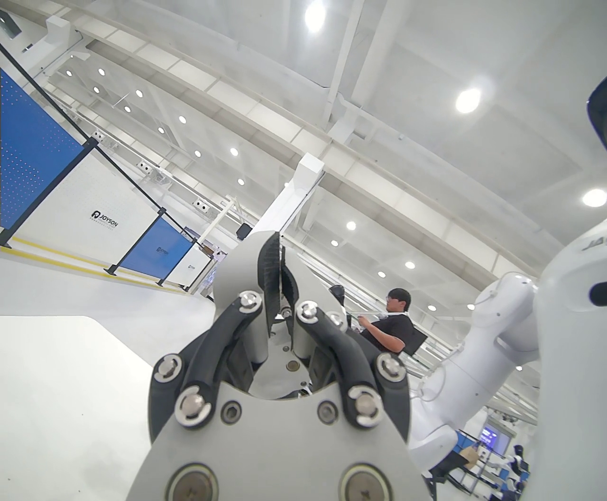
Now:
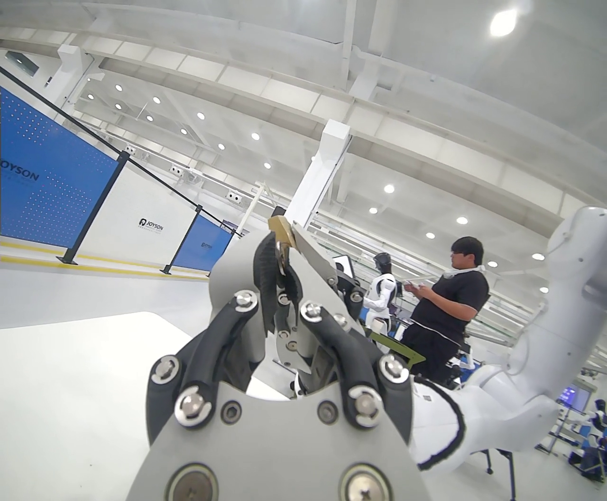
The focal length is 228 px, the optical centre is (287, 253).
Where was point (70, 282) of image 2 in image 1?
[1, 268]
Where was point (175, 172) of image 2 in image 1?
[143, 169]
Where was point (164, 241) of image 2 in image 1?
[116, 239]
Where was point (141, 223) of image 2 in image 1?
[94, 215]
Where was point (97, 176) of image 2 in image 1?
[56, 157]
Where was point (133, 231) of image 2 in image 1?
[82, 222]
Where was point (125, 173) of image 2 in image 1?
[88, 159]
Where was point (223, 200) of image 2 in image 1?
[188, 207]
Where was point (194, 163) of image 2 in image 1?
[166, 164]
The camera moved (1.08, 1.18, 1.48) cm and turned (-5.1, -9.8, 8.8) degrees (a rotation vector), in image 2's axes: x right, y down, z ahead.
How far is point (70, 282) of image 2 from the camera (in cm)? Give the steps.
Same point in image 1: (1, 268)
Lens distortion: too large to triangulate
Depth ≈ 170.3 cm
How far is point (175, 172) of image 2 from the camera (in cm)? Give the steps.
Same point in image 1: (143, 169)
Lens distortion: small
Without the rotation = (143, 169) rotated by (5.1, 9.8, -8.8) degrees = (178, 173)
Parallax in x = 178 - 175 = 3 px, too small to triangulate
Depth ≈ 625.4 cm
